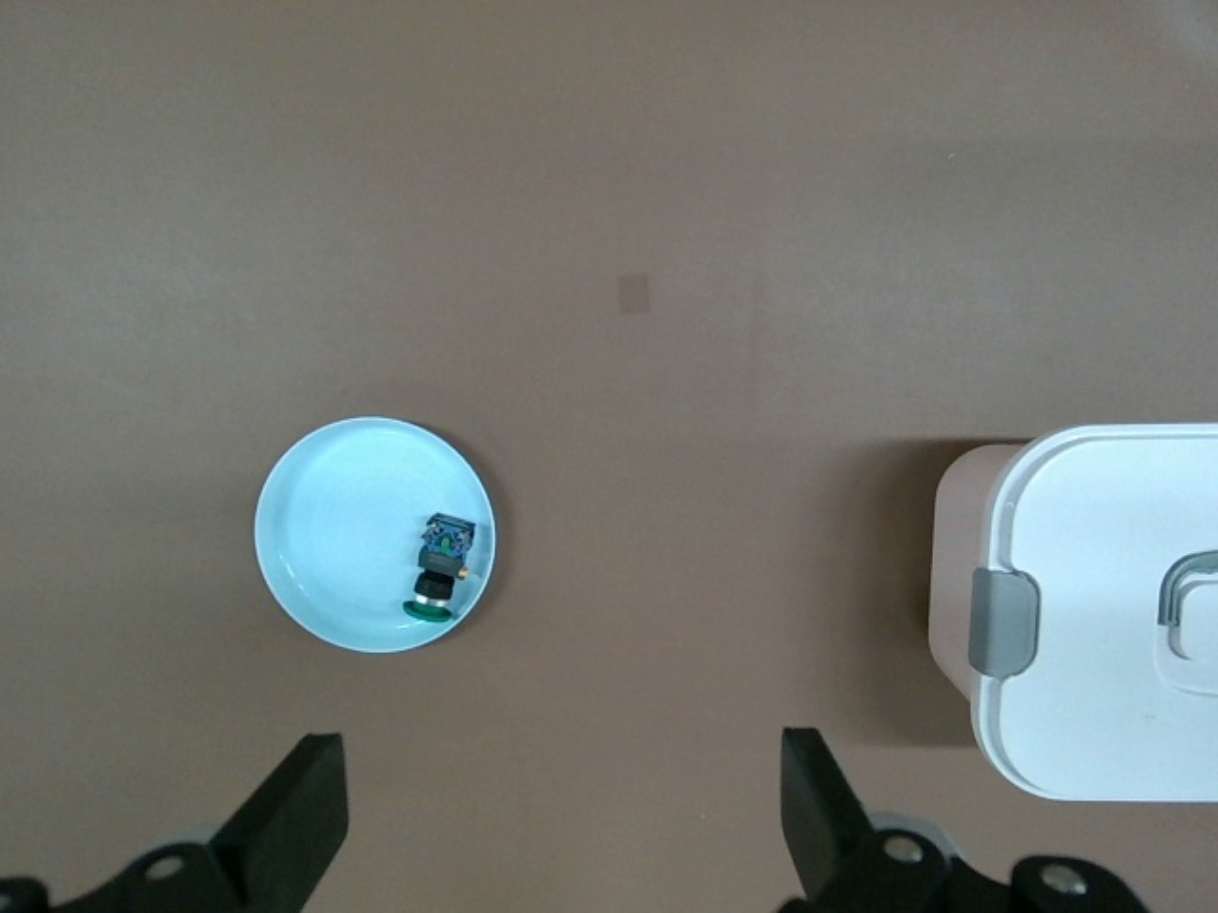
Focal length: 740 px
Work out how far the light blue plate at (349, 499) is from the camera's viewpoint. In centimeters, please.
Around 57.4cm.

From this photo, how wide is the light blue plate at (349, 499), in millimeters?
Around 181mm.

